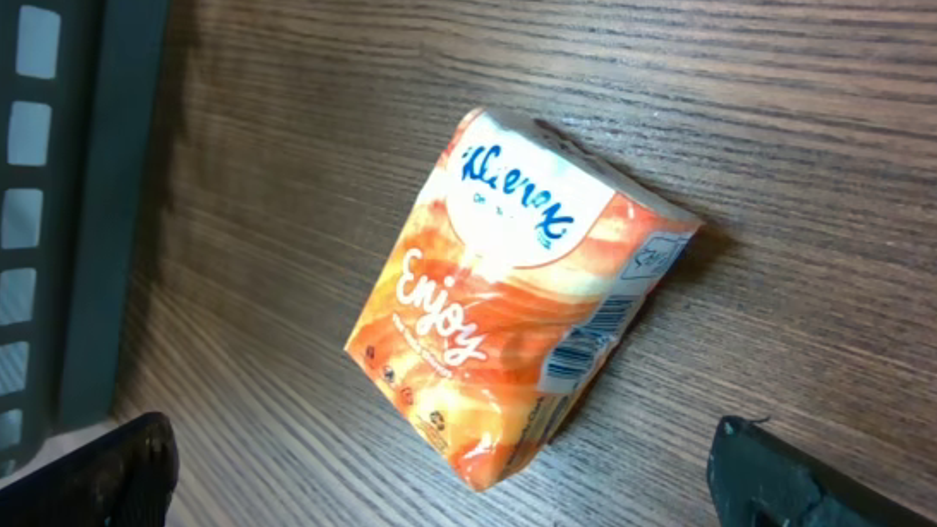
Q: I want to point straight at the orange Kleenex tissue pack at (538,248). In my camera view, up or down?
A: up
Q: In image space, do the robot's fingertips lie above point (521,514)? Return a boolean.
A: true
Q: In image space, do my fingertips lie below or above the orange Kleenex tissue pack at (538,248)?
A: below
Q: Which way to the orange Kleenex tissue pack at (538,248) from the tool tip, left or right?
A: right
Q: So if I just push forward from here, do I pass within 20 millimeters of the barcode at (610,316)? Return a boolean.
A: false
